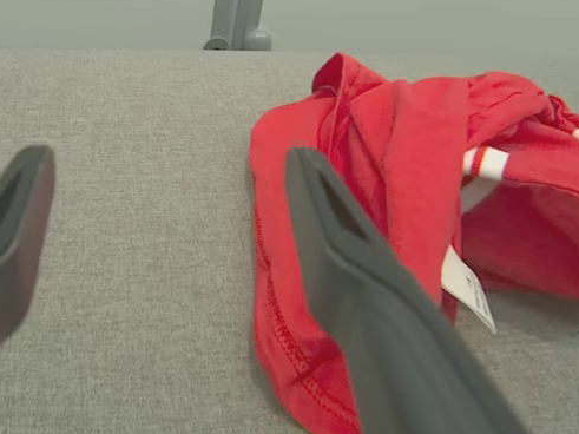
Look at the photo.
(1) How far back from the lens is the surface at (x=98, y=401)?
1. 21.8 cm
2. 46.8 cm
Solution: 1
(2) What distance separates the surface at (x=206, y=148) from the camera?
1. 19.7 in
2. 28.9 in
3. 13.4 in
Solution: 3
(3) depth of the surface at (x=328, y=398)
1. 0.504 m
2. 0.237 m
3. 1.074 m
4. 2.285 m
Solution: 2
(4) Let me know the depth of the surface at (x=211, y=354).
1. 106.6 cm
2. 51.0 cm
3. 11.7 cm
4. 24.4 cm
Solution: 4
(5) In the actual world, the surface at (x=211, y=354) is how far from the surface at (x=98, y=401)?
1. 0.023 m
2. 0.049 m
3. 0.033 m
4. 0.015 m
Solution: 2
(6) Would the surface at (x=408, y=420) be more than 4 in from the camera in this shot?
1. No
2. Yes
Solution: 1
